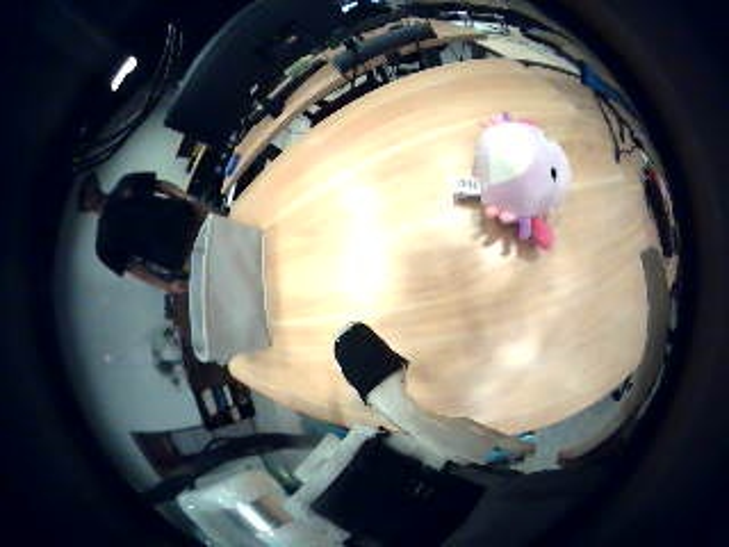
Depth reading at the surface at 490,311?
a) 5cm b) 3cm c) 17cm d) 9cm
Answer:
c)
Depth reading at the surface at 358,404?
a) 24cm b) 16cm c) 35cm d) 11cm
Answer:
a)
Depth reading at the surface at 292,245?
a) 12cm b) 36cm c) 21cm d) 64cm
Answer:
b)
